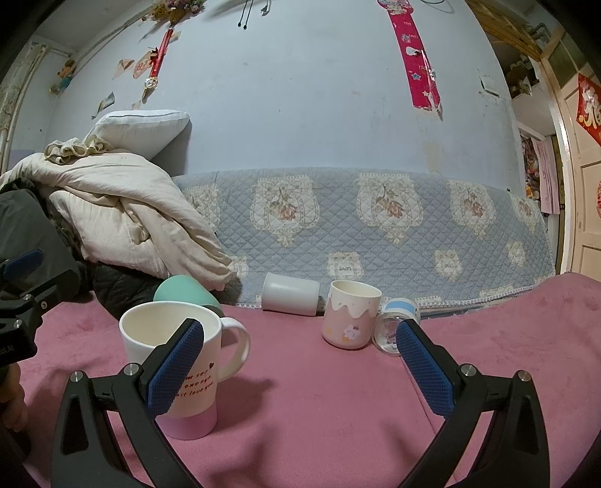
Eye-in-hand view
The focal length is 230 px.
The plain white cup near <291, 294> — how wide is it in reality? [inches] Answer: 2.9in
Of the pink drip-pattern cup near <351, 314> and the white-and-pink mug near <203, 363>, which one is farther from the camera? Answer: The pink drip-pattern cup lies farther out.
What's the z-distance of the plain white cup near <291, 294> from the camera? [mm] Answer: I'd say 440mm.
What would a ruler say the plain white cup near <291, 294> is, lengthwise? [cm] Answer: About 11.4cm.
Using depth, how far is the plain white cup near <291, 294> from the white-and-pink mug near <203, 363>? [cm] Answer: Somewhere around 31.5cm.
